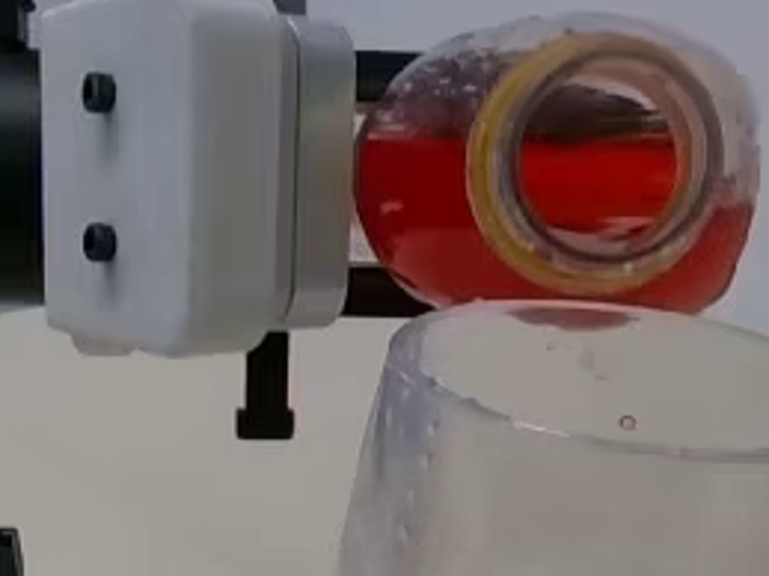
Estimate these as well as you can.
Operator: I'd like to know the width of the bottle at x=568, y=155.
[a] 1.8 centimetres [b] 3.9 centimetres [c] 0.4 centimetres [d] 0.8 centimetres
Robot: b
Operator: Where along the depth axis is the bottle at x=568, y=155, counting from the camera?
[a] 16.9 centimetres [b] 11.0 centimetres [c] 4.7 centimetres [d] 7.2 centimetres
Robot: a
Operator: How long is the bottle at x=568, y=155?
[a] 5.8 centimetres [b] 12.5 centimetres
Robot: a
